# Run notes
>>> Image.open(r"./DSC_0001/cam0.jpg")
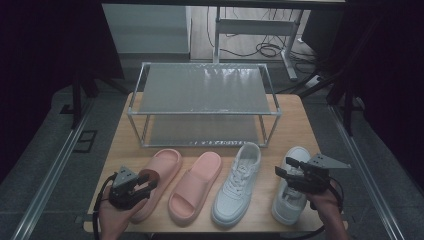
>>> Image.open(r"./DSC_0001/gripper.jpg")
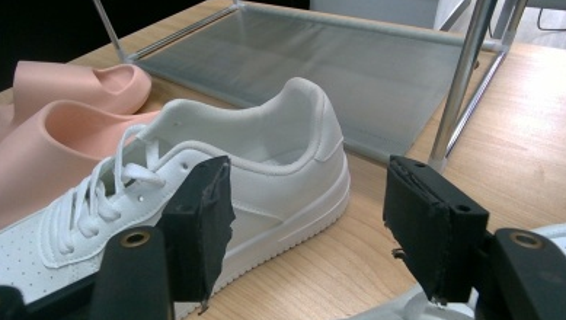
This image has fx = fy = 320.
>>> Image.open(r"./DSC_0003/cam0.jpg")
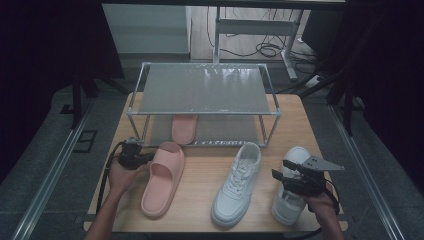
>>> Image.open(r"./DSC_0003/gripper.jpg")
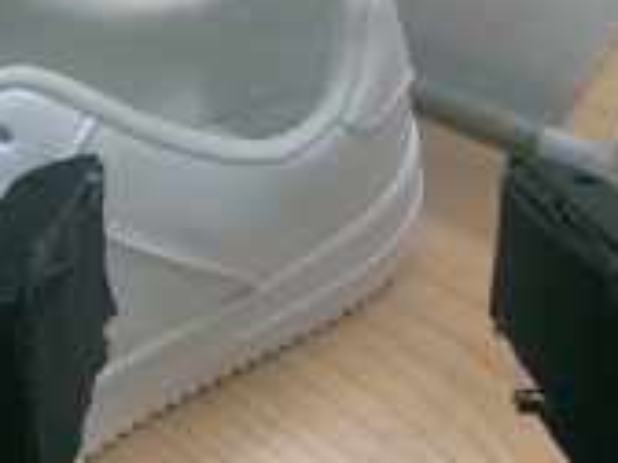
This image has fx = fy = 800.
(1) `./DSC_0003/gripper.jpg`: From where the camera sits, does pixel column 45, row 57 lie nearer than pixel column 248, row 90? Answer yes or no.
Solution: yes
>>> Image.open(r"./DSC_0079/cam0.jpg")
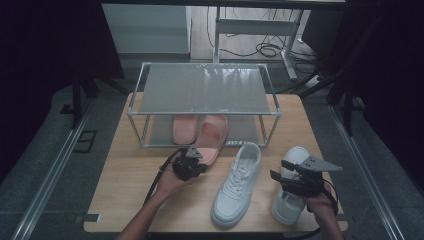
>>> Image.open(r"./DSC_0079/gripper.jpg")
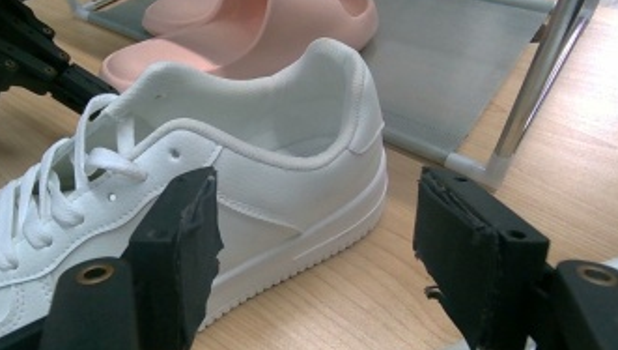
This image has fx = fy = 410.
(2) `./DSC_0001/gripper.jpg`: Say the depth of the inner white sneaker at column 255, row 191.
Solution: 18.6 cm
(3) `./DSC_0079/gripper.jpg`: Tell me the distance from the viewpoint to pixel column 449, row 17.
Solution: 41.1 cm
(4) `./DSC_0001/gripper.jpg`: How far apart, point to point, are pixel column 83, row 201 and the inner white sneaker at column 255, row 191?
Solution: 10.5 cm
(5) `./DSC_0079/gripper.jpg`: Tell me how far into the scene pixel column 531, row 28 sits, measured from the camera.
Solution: 39.2 cm
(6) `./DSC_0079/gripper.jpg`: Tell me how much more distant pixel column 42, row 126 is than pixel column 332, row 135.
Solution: 9.3 cm
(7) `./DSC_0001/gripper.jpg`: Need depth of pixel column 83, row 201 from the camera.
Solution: 19.1 cm
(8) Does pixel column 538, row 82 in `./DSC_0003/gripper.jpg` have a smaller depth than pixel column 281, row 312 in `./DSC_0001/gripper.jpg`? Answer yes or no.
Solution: no
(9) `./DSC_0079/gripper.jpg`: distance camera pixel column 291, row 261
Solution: 21.2 cm
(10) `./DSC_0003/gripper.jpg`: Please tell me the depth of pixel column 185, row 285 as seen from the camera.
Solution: 18.8 cm
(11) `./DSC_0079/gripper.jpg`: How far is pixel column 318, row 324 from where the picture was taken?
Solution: 20.8 cm
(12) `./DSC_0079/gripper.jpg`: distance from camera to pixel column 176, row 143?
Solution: 15.5 cm
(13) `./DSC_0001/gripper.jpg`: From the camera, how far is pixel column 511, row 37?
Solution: 39.4 cm
